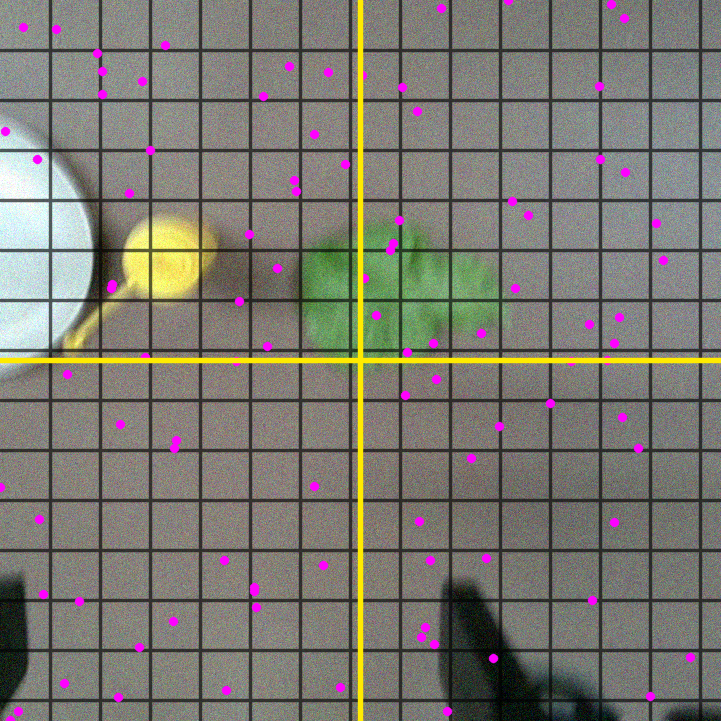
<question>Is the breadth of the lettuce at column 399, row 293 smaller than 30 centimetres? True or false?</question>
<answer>true</answer>
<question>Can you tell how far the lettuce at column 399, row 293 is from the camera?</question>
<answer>about 55.6 centimetres</answer>
